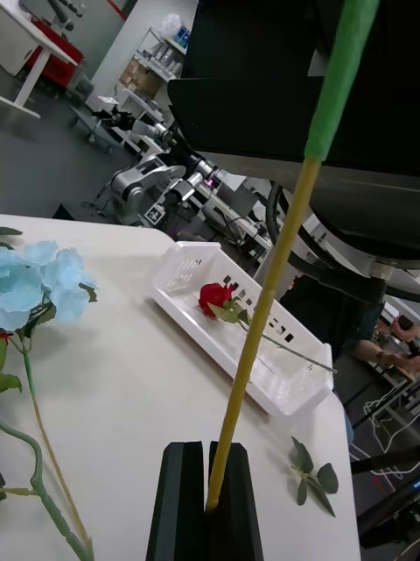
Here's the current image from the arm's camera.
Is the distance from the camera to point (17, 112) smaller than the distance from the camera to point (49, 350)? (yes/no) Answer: No.
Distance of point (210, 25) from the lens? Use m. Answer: Approximately 0.10 meters.
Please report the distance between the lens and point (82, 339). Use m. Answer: Approximately 0.44 meters.
